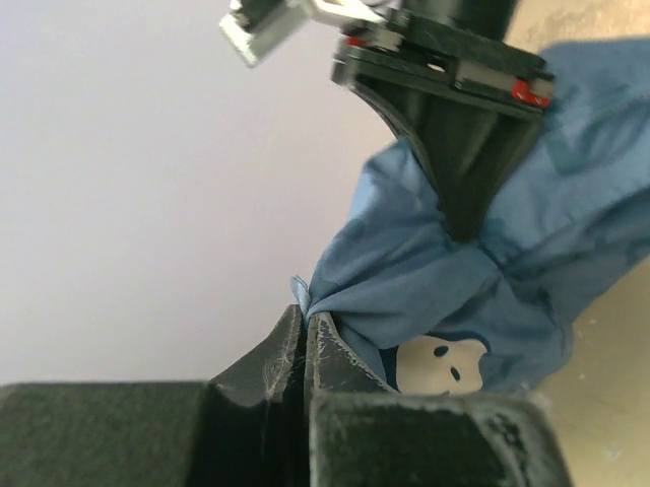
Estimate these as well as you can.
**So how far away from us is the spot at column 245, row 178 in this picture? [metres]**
0.702 m.

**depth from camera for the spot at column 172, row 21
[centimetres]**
60.1 cm.

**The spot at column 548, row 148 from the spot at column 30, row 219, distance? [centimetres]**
61.4 cm.

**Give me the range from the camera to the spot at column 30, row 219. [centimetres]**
53.0 cm.

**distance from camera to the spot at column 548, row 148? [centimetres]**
20.3 cm.

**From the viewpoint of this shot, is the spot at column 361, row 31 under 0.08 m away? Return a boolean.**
False

